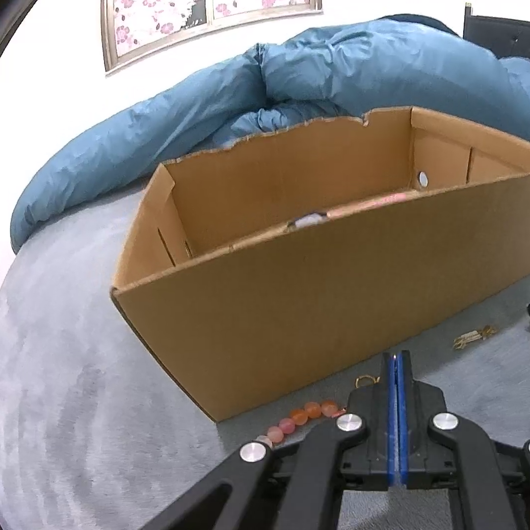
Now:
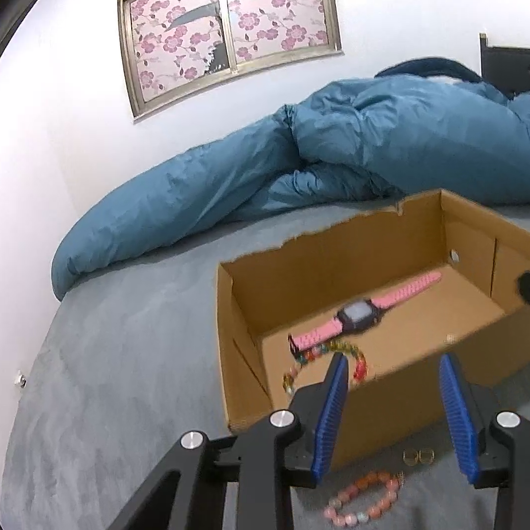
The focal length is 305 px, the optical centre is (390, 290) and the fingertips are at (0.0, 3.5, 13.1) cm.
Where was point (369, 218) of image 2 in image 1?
[330, 123]
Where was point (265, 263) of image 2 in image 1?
[212, 164]
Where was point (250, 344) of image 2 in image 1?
[183, 249]
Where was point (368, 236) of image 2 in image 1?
[328, 144]
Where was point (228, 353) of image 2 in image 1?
[143, 232]
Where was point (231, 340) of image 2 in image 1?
[155, 228]
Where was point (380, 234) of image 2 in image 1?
[341, 143]
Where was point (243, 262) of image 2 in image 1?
[188, 162]
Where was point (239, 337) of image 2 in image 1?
[170, 237]
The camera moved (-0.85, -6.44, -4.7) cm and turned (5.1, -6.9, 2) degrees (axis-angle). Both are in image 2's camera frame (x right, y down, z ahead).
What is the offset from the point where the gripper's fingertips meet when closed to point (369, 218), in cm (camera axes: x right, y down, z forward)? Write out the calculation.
Same point in image 1: (330, 123)
Lens distortion: too large to triangulate
Estimated depth ≈ 35.9 cm
Right of the camera = (x - centre x) · depth / focal length = (369 - 390) · 35.9 / 305 = -2.5 cm
Down from the camera = (y - centre y) · depth / focal length = (218 - 290) · 35.9 / 305 = -8.5 cm
Offset = (right, down, depth) - fingertips = (-2.5, -8.5, 35.9) - (0.0, 3.5, 13.1) = (-2.5, -12.0, 22.8) cm
Between the fingers? no
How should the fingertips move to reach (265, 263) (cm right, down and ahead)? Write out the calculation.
Same point in image 1: (212, 164)
Lens distortion: too large to triangulate
Estimated depth ≈ 32.4 cm
Right of the camera ≈ -14.1 cm
Down from the camera ≈ -3.0 cm
Offset = (right, down, depth) - fingertips = (-14.1, -3.0, 32.4) - (0.0, 3.5, 13.1) = (-14.1, -6.5, 19.3) cm
Between the fingers? no
